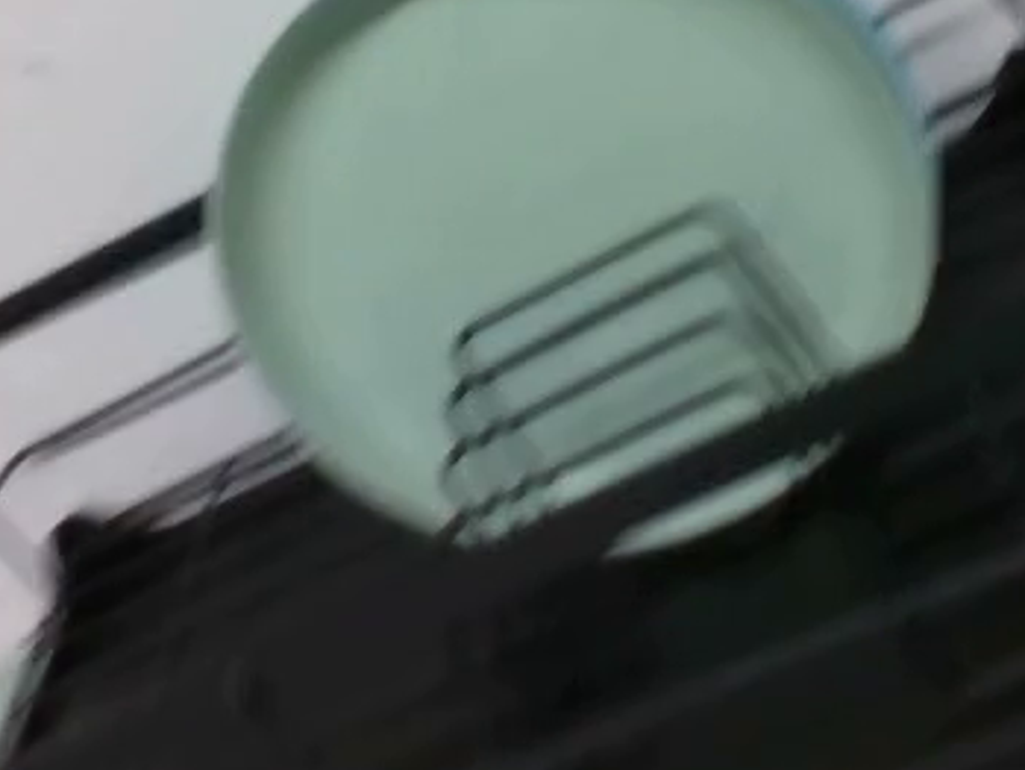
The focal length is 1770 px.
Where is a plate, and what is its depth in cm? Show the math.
Pixel: (556, 160)
Edges: (242, 335), (883, 35)
Apparent size = √((883 - 242)² + (335 - 35)²) = 708 px
True size ≈ 19.2 cm
Distance = focal length × true size / apparent size = 1770 × 19.2 / 708 = 48.0 cm
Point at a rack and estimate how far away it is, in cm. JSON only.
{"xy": [471, 689], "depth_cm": 47.6}
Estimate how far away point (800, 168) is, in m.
0.477
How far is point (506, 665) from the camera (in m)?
0.475
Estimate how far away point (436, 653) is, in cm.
49.6
